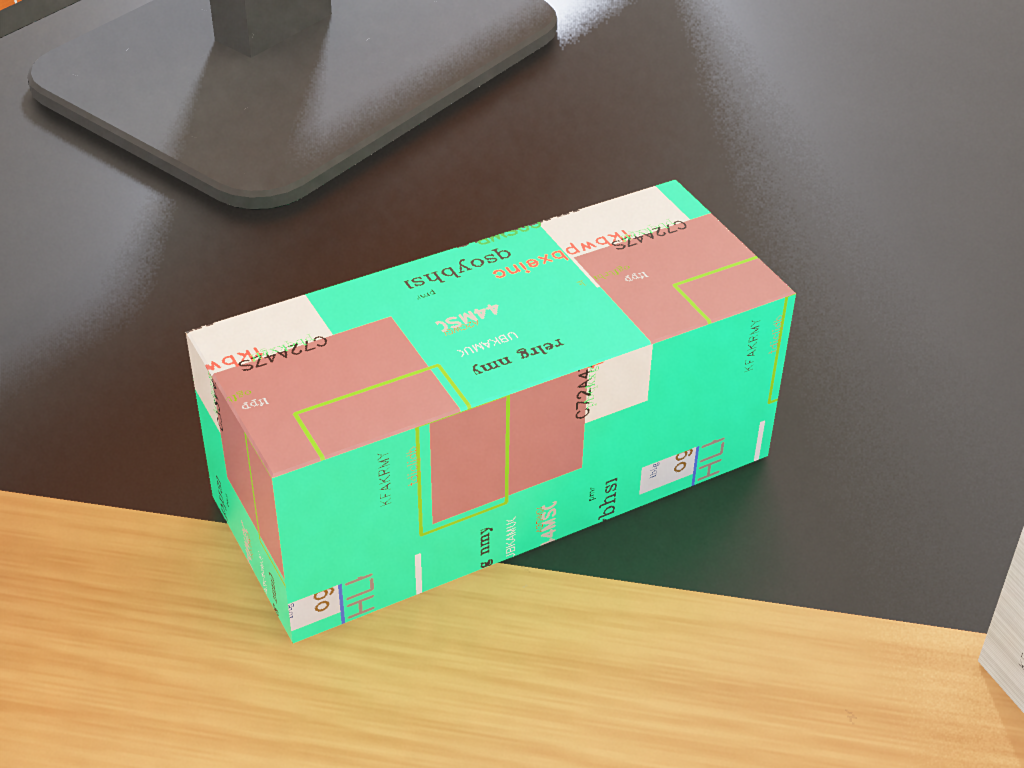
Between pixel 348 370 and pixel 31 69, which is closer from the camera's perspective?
pixel 348 370

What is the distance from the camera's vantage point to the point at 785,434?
0.57 metres

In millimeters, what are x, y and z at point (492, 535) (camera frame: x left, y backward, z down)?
(6, -511, 49)

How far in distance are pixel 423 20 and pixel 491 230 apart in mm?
163

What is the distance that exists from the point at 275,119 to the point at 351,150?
0.04 meters

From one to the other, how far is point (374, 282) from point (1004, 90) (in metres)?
0.38

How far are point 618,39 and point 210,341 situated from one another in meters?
0.36

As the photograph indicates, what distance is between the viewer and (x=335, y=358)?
0.48 m

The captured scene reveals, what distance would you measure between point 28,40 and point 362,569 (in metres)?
0.41

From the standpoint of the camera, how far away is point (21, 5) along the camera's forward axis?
613 mm

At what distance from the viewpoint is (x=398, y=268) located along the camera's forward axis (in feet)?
1.70

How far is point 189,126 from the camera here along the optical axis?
698mm

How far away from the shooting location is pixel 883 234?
2.173ft

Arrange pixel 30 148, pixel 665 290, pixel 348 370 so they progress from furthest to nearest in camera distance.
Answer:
pixel 30 148, pixel 665 290, pixel 348 370

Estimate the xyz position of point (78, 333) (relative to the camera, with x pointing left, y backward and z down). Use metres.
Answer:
(0.168, -0.607, -0.020)

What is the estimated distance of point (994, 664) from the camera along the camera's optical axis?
1.594 feet

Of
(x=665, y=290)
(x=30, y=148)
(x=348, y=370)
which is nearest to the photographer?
(x=348, y=370)

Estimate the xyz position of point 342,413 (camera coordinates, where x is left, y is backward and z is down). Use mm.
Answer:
(50, -464, 9)

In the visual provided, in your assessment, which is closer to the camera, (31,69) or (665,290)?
(665,290)

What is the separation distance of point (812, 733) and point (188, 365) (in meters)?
0.27

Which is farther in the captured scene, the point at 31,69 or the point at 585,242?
the point at 31,69

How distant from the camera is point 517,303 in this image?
50.4cm

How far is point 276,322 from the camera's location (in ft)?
1.62
